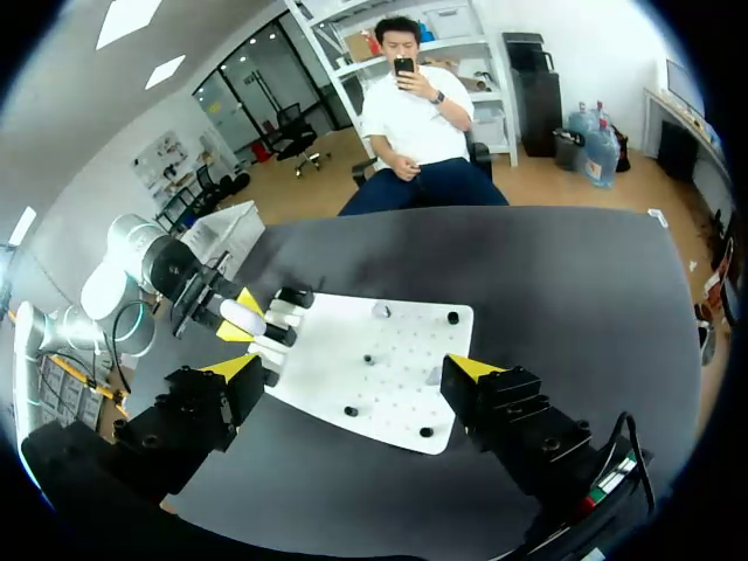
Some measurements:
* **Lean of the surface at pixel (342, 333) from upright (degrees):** 90
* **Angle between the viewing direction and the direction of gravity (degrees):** 43
